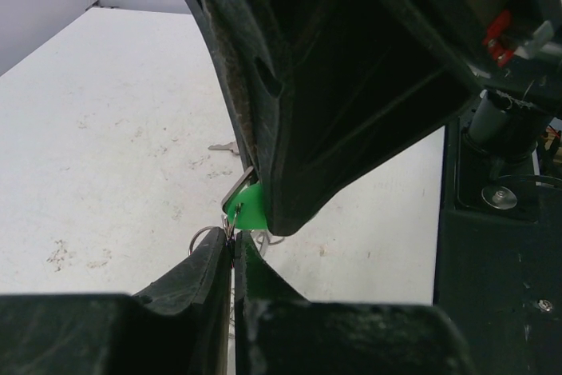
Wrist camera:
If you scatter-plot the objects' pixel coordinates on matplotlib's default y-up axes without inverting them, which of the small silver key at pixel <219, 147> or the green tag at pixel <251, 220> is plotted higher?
The green tag
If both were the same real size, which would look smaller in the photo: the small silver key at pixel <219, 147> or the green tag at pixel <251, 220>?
The small silver key
